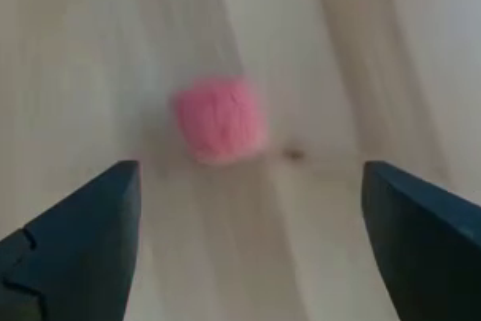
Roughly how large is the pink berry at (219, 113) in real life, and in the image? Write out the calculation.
Actual size ~ 2.9 cm
Edges: (208, 78), (235, 161)
Apparent size = sqrt((235 - 208)**2 + (161 - 78)**2) = 87 px
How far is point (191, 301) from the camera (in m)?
0.168
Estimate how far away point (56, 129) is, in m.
0.171
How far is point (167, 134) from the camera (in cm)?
17.1
